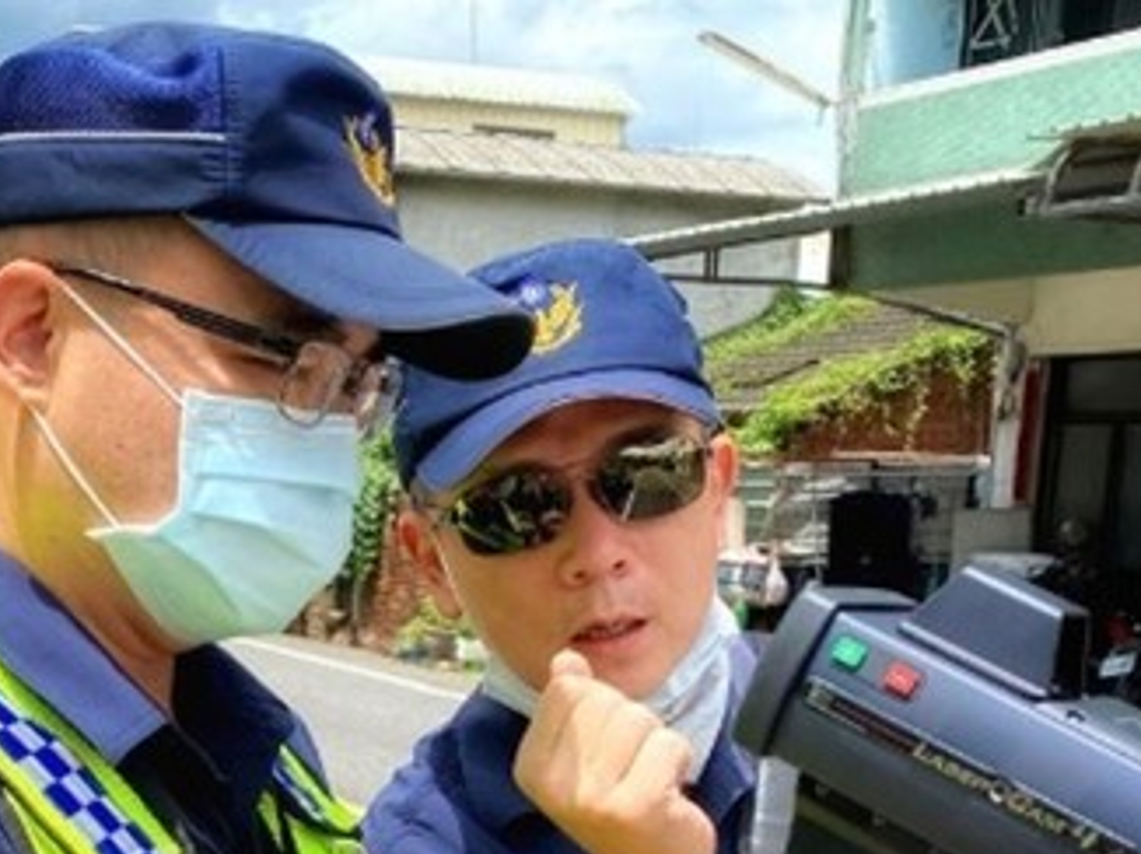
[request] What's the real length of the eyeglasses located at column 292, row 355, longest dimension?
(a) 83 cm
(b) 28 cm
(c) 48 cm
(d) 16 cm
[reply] (d) 16 cm
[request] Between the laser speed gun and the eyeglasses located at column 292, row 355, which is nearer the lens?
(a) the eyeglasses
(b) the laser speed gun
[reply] (b) the laser speed gun
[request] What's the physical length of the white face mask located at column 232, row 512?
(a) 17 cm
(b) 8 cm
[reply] (a) 17 cm
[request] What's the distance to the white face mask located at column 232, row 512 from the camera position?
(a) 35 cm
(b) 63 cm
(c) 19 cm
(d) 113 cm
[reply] (d) 113 cm
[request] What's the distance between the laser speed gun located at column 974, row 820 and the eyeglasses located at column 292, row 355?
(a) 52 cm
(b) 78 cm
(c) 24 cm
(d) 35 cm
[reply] (d) 35 cm
